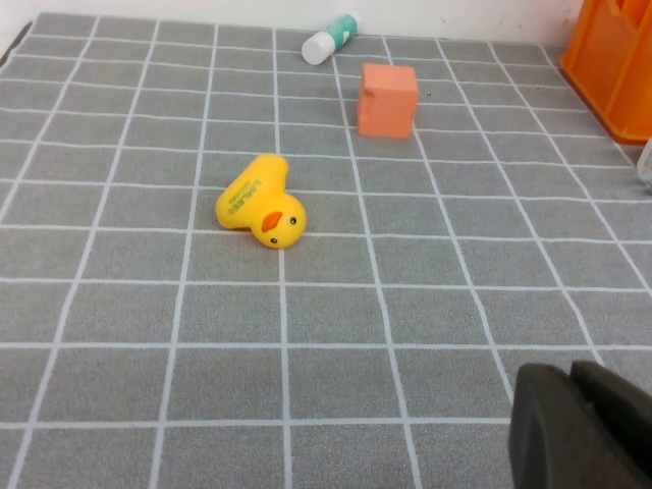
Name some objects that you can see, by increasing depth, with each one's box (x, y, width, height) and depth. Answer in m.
- yellow rubber duck: [215, 154, 92, 95]; 0.309 m
- orange block: [358, 63, 61, 76]; 0.409 m
- orange container: [560, 0, 92, 145]; 0.467 m
- white plastic object: [302, 32, 33, 33]; 0.501 m
- green and white tube: [302, 14, 57, 51]; 0.503 m

